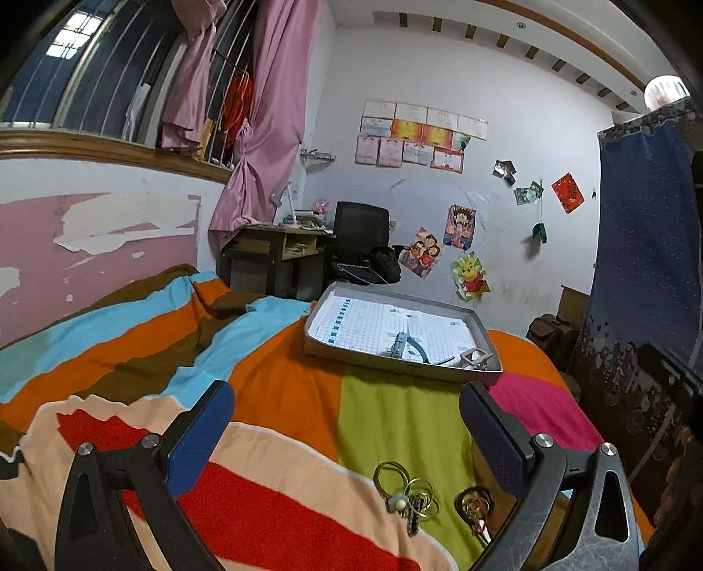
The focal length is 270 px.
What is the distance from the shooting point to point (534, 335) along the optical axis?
4.313 feet

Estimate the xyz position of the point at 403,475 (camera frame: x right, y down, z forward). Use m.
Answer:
(0.071, 0.215, 0.293)

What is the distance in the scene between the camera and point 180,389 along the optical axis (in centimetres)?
36.4

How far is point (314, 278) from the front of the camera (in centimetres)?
243.7

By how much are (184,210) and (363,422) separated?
1122mm

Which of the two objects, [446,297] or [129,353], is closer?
[129,353]

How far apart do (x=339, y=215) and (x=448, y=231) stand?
0.931 meters

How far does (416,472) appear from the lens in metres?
0.298

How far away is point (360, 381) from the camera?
16.42 inches

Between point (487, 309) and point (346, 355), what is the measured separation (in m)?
2.185

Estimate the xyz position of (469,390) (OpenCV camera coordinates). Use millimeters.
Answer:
(49, 34, 98)

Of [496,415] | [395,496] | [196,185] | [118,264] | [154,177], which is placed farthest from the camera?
[196,185]

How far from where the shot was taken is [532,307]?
2.101 metres

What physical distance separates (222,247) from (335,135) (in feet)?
5.289

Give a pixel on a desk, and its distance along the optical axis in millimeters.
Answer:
(281, 251), 1242 millimeters

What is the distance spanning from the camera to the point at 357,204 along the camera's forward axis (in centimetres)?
209.5

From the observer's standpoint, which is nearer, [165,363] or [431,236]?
[165,363]

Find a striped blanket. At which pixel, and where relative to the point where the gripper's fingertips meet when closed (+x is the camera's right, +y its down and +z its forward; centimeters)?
(281, 387), offset (-10.2, 9.0, 26.8)

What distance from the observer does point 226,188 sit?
1208 millimetres
